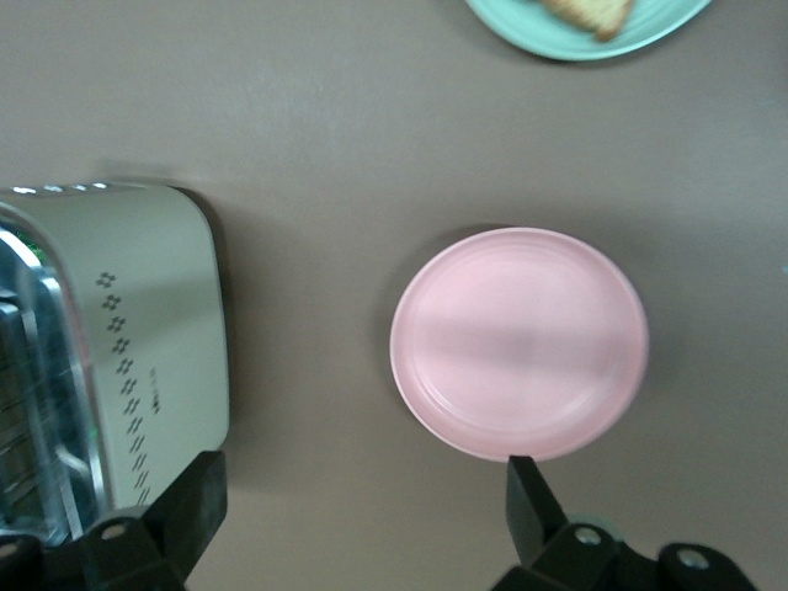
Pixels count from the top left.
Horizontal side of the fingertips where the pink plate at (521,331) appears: right
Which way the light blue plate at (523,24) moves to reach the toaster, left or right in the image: left.
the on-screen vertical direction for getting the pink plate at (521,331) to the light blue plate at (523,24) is up
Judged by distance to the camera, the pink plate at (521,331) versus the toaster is farther.
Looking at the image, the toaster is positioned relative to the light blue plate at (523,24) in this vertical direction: down.
